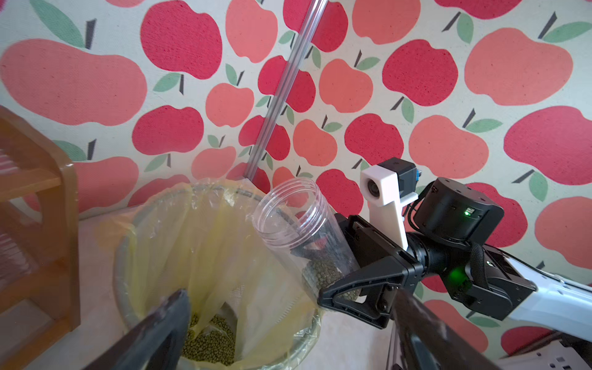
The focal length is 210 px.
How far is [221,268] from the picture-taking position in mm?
342

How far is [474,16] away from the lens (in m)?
0.491

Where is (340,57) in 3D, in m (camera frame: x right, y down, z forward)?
(0.156, -0.374, 0.665)

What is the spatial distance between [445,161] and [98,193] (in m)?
0.881

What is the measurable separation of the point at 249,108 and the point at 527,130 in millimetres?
750

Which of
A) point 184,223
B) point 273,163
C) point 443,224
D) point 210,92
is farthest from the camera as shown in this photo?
point 273,163

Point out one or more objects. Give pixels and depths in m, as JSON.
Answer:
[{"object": "lined bin", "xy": [160, 240], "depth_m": 0.250}]

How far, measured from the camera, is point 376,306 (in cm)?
17.9

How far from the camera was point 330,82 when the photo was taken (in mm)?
695

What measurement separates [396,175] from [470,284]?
14.3 centimetres

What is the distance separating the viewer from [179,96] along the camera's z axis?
50.7 centimetres

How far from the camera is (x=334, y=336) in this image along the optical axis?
0.517 m

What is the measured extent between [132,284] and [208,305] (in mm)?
222

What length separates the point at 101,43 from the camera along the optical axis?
1.146 ft

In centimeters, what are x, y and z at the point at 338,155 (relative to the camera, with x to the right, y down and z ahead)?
(16.2, -8.4, 72.6)

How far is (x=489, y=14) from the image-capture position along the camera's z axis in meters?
0.479

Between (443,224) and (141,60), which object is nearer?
(443,224)

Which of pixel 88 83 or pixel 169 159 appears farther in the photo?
pixel 169 159
